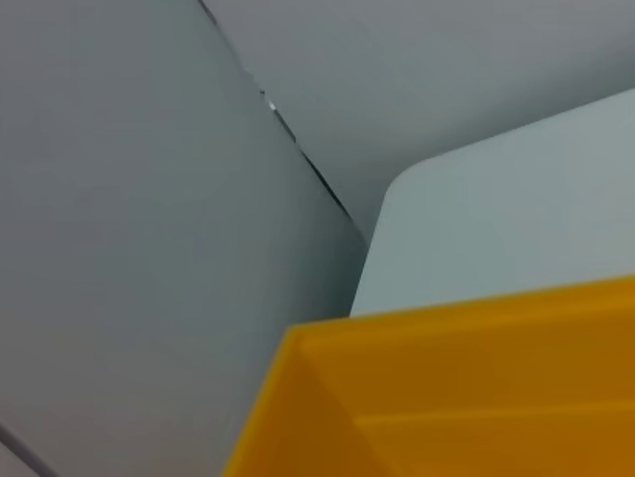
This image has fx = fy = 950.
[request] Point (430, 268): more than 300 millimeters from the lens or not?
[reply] yes
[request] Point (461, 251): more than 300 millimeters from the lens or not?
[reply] yes
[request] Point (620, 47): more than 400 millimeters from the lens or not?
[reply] yes
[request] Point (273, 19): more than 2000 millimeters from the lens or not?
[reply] no
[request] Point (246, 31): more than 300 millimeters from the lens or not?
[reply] yes
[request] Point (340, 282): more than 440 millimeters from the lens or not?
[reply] yes
